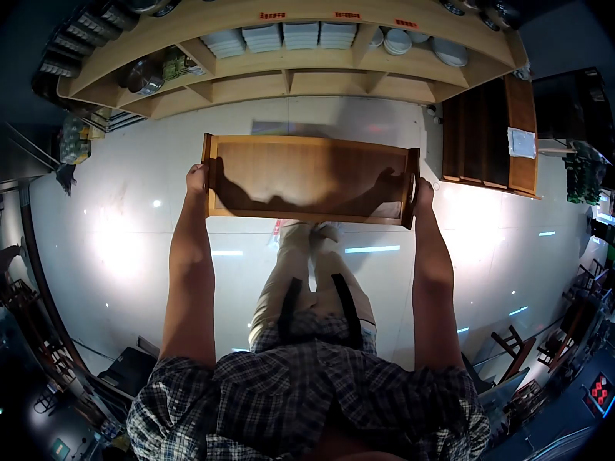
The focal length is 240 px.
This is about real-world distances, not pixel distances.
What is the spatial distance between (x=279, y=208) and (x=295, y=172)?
0.120 m

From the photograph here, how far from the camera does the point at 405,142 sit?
1.294 metres

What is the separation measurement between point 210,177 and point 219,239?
789 millimetres

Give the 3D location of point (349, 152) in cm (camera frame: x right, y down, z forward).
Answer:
(12.4, -23.0, 66.3)

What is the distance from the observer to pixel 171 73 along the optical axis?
2.443 feet

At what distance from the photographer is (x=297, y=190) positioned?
2.272 feet

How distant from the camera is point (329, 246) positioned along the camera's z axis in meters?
1.240

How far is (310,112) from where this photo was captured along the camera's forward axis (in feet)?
4.027

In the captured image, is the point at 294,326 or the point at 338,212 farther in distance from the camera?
the point at 338,212

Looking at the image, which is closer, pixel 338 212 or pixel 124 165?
pixel 338 212

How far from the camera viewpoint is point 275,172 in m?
0.673

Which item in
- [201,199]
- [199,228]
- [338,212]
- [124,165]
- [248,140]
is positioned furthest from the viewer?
[124,165]

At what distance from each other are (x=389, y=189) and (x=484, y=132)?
74.2 centimetres

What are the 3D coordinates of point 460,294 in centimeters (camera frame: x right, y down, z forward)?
(129.5, 55.0, 163.2)

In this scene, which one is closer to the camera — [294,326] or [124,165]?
[294,326]

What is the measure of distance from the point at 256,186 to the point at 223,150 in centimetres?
15.3

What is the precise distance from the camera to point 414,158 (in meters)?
0.661

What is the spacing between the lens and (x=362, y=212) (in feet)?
2.380

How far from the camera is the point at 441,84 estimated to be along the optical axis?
3.323 ft

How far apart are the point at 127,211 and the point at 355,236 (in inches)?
63.93

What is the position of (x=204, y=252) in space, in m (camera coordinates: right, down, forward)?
(-0.182, 0.039, 0.387)

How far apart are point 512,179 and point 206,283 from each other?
1.138m

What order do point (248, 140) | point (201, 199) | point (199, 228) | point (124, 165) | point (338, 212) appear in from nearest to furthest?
point (199, 228), point (201, 199), point (248, 140), point (338, 212), point (124, 165)
